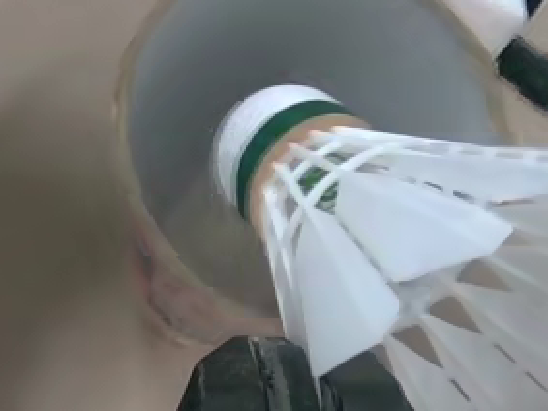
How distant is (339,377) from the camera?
75mm

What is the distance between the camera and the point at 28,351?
0.216 m

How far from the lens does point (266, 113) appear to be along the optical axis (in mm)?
128

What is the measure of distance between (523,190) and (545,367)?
2.6 cm

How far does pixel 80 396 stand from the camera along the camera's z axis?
0.700ft

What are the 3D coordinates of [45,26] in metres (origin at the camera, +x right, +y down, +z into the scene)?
(-0.096, -0.075, 0.321)

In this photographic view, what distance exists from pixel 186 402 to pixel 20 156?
8.47 inches

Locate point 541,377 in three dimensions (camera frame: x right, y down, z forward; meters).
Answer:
(0.038, 0.025, 0.109)

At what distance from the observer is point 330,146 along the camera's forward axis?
111mm

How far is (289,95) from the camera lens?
13.3 cm

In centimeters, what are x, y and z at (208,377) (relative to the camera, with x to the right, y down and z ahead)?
(-0.7, 1.7, 7.4)

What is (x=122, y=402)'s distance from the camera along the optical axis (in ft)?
0.715

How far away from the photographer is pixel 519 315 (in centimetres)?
10.7

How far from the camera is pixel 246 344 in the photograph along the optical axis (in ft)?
0.267
